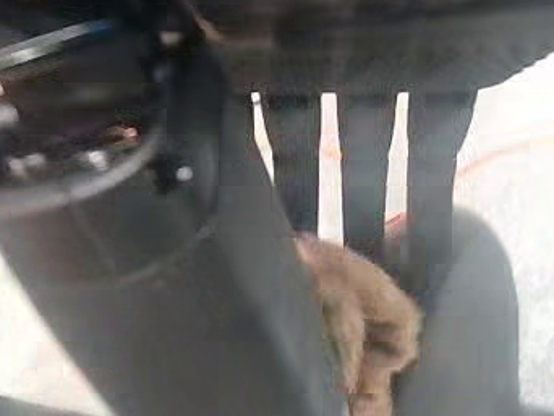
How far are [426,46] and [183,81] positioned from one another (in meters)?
0.031

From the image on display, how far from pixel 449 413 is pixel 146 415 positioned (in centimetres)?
10.2

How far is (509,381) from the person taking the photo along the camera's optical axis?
15.5 cm

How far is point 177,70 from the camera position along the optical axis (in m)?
0.063

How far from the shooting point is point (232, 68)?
67mm

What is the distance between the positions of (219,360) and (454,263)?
0.098 meters

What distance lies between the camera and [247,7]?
57 millimetres

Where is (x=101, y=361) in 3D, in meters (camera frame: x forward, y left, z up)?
(0.076, 0.026, -0.023)

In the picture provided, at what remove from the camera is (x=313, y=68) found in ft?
0.218

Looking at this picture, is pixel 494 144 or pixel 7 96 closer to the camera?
pixel 7 96

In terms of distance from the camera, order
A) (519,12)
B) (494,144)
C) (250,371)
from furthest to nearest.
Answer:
1. (494,144)
2. (250,371)
3. (519,12)

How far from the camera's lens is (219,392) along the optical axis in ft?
0.269

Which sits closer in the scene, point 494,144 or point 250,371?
point 250,371

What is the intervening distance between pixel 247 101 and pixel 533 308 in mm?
148

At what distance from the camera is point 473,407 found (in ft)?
0.482

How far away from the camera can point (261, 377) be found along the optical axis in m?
0.082

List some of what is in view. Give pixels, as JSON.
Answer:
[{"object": "cloth", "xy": [363, 335]}]

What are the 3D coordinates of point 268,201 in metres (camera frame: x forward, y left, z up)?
(0.077, 0.001, 0.001)
